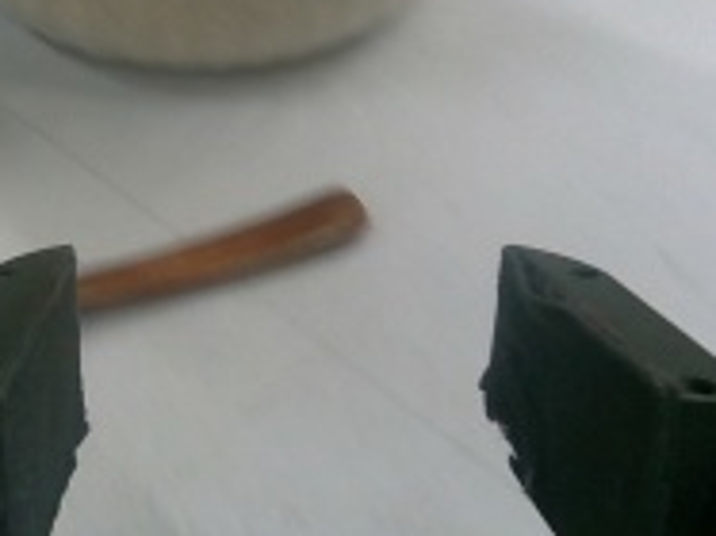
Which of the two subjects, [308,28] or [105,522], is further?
[308,28]

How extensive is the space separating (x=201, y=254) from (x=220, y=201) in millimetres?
23

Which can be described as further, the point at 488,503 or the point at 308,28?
the point at 308,28

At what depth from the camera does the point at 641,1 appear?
0.325 metres

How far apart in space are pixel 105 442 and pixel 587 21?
0.751ft

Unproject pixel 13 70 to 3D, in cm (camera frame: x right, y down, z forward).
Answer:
(-11.1, -6.4, 25.5)

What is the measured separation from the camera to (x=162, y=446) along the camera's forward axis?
0.584 feet

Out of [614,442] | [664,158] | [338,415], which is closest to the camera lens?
[614,442]

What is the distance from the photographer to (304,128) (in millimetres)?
254

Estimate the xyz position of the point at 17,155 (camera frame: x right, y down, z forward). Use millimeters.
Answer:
(-99, -33, 230)

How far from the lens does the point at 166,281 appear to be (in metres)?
0.205

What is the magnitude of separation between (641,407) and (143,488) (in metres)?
0.121

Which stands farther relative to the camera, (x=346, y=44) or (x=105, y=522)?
(x=346, y=44)

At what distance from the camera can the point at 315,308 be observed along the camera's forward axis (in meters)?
0.209

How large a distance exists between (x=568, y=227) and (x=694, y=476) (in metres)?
0.170

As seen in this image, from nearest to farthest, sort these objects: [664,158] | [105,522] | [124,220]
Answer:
[105,522], [124,220], [664,158]

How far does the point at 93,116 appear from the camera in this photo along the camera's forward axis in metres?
0.245

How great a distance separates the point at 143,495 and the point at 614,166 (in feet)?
0.553

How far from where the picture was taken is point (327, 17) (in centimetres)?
24.5

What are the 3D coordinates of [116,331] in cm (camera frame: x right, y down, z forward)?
(-5.8, 1.5, 19.5)

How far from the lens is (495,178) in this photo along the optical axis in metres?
0.251

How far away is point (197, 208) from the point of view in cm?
22.6

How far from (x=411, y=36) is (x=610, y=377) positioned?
0.228 m
